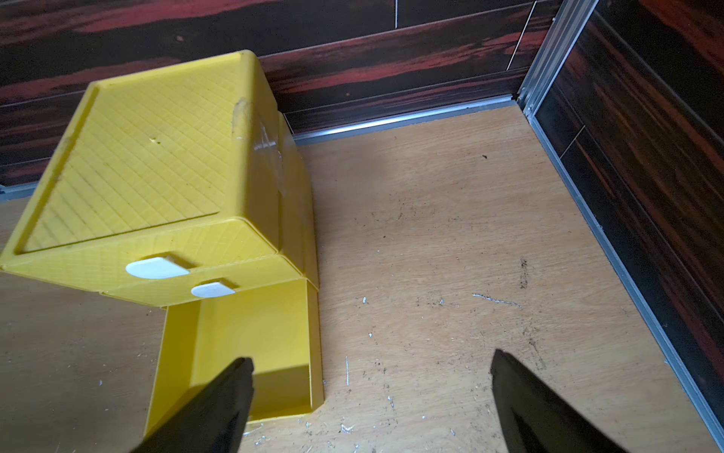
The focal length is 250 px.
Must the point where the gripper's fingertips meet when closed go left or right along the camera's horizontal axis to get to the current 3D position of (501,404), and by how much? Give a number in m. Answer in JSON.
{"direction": "right", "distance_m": 0.048}

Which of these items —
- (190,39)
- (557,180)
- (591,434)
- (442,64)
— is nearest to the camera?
(591,434)

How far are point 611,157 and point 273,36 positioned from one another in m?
0.55

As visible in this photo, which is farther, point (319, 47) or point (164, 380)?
point (319, 47)

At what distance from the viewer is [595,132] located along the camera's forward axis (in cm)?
41.3

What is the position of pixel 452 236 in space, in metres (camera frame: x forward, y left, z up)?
(0.405, -0.137, -0.018)

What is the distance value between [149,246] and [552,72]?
0.65 meters

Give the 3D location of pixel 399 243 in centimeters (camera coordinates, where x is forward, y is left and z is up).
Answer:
(40.9, -5.3, -2.8)

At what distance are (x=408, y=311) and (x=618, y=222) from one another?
1.175 ft

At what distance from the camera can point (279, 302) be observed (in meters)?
0.38

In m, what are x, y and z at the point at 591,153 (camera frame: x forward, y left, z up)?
(0.427, -0.379, 0.112)

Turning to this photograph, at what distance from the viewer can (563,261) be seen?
37.3cm

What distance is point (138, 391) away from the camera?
348 millimetres

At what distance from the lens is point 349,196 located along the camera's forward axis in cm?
45.6

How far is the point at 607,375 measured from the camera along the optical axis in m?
0.31

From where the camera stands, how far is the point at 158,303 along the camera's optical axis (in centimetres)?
30.6

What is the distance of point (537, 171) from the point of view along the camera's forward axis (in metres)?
0.44

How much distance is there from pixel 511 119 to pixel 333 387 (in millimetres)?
537

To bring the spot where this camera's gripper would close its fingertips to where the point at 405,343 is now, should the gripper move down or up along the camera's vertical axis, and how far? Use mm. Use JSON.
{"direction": "down", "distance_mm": 100}

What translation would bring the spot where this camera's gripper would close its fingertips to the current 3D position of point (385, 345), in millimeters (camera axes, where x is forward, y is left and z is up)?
(250, -25, -103)

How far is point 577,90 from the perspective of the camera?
43.5 centimetres

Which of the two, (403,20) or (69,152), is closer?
(69,152)

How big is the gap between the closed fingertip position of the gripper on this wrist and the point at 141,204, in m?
0.22

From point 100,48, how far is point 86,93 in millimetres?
173

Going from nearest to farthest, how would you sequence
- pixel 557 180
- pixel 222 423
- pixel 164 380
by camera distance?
pixel 222 423 < pixel 164 380 < pixel 557 180

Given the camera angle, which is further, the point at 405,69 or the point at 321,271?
the point at 405,69

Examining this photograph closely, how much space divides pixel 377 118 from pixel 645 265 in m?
0.50
